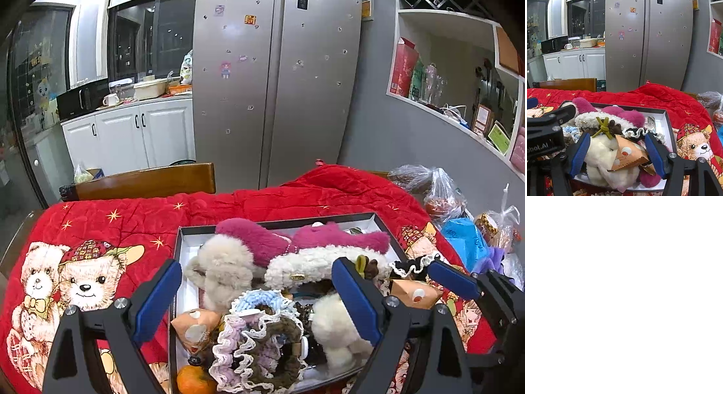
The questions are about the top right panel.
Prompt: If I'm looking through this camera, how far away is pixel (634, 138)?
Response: ~0.125 m

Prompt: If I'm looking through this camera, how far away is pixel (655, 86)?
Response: ~0.408 m

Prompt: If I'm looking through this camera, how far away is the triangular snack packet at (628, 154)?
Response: ~0.109 m

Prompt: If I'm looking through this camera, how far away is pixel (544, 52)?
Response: ~1.446 m

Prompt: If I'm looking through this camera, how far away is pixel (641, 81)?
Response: ~1.203 m

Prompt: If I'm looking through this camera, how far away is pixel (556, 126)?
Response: ~0.071 m

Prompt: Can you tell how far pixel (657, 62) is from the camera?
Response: ~1.049 m

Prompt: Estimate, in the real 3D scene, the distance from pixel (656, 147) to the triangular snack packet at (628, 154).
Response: ~0.038 m

